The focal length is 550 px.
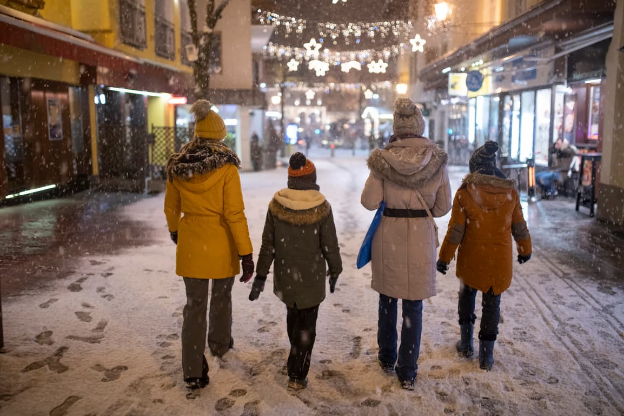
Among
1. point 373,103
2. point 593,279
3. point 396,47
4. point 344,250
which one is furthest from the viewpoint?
point 373,103

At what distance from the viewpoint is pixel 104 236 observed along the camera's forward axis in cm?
922

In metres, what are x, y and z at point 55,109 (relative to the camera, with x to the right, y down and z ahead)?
(-6.42, -2.46, 13.84)

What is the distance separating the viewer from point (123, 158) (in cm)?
1695

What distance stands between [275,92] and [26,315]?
33.1 meters

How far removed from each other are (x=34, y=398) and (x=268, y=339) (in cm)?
184

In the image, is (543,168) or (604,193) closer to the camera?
(604,193)

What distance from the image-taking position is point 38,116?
13155mm

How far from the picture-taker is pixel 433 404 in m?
3.66

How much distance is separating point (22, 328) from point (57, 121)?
406 inches

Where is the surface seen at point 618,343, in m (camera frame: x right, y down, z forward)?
(2.59, 1.14, 4.70)

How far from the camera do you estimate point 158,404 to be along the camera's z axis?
3.64m

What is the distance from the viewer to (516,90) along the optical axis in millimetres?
17339

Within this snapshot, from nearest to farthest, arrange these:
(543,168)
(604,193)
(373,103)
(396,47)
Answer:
(604,193)
(543,168)
(396,47)
(373,103)

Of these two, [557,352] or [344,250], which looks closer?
[557,352]

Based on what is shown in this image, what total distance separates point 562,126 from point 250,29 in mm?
13752

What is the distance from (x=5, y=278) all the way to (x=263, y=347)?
3.75m

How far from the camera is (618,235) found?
359 inches

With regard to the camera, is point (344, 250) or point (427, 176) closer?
point (427, 176)

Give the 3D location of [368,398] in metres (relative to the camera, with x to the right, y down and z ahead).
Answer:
(0.38, 1.29, 3.75)

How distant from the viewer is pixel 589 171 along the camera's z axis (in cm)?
1148

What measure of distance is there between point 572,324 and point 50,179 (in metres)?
12.4

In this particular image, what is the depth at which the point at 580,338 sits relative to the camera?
15.8ft
